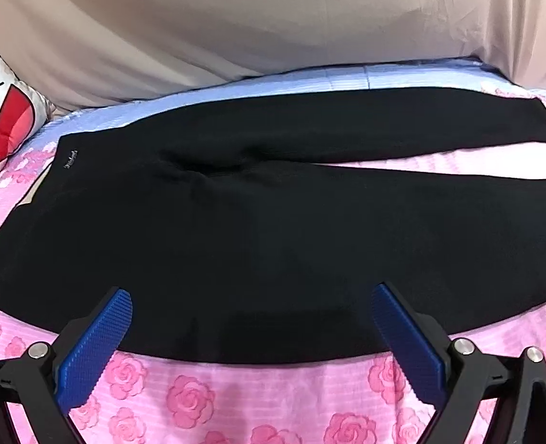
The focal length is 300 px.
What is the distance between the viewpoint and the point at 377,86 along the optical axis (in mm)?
429

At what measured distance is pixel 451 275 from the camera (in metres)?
0.208

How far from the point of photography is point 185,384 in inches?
7.34

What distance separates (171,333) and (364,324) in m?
0.141

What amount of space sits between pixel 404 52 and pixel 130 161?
433 millimetres

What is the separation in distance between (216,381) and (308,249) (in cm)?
12.3

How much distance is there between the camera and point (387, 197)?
0.250 m

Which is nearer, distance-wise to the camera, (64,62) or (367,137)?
(367,137)

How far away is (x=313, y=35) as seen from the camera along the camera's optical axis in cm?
35.2

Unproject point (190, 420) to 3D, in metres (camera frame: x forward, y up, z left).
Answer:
(0.168, -0.142, 0.055)

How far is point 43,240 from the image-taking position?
247mm

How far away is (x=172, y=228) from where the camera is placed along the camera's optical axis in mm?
251

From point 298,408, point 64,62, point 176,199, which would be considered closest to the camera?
point 298,408

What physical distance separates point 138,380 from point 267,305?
11.8cm

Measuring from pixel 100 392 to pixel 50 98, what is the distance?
1.940ft

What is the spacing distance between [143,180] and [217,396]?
219 millimetres

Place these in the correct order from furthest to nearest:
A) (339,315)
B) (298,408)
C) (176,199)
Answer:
(176,199)
(339,315)
(298,408)

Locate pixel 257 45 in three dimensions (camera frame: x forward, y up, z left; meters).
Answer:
(0.377, 0.258, 0.019)

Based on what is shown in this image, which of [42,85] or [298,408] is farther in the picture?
[42,85]

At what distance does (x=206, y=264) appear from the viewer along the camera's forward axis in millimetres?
229

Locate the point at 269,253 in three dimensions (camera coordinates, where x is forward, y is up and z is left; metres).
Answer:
(0.232, -0.025, 0.003)

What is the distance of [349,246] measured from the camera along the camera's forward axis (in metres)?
0.229

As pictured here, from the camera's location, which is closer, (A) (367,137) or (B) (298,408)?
(B) (298,408)
